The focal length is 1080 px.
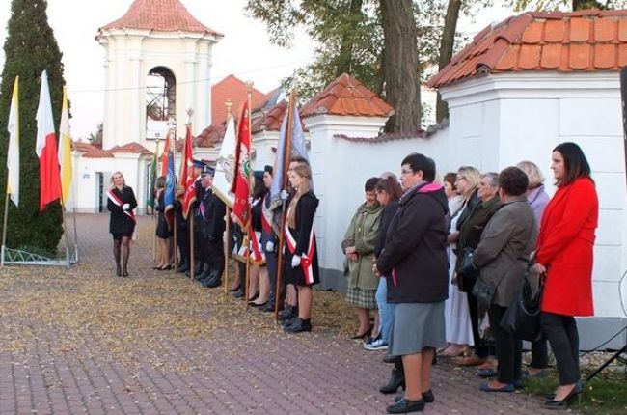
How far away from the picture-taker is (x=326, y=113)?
569 inches

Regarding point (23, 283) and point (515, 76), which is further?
point (23, 283)

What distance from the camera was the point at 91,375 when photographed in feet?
28.4

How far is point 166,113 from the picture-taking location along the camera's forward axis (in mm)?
56844

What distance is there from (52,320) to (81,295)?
2487 mm

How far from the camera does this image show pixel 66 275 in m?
17.6

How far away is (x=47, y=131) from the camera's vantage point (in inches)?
724

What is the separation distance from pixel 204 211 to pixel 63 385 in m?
8.16

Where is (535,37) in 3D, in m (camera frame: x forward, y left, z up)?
(9.67, -1.99, 1.52)

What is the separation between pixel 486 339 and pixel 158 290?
7.09 meters

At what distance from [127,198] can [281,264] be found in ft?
20.4

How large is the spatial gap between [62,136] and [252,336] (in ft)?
30.7

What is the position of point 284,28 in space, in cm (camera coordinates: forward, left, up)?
(2727, 74, 451)

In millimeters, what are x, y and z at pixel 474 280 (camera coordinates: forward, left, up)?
(8445, -1253, -568)

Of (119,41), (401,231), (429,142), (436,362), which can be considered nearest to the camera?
(401,231)

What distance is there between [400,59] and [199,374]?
9.94 m

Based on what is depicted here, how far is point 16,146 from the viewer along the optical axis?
18.9m

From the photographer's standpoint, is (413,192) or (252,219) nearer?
(413,192)

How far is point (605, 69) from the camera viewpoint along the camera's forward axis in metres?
9.42

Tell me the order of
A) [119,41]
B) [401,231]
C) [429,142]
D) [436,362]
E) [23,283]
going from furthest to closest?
[119,41] → [23,283] → [429,142] → [436,362] → [401,231]

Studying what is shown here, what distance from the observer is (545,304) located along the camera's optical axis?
739 cm

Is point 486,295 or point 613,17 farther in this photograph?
point 613,17

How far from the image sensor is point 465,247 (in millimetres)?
8469
